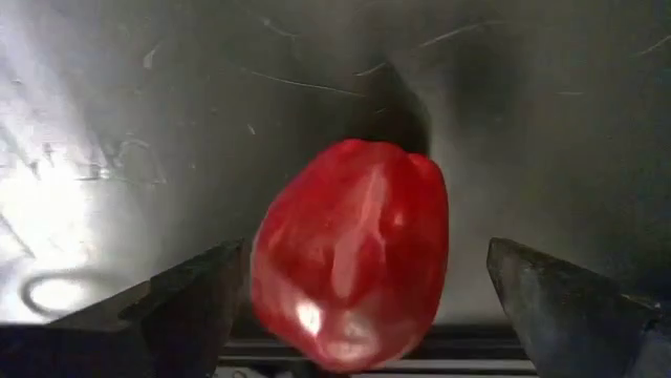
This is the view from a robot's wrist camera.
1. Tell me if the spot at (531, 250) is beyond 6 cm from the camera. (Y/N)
Y.
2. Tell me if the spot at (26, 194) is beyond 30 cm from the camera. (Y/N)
N.
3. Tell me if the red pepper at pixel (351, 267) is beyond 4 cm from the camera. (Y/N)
Y.
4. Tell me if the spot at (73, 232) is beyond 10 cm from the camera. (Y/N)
Y.
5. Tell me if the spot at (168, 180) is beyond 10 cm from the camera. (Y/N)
Y.
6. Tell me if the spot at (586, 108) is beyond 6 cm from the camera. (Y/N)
Y.
